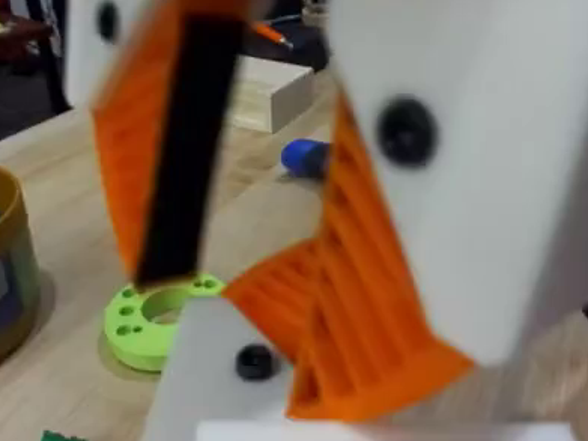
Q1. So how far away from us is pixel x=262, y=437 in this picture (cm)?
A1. around 10.2 cm

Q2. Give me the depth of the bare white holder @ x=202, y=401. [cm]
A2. around 10.9 cm

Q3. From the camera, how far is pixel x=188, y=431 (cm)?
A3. around 10.6 cm

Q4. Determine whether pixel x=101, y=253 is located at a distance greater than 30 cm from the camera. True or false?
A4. true

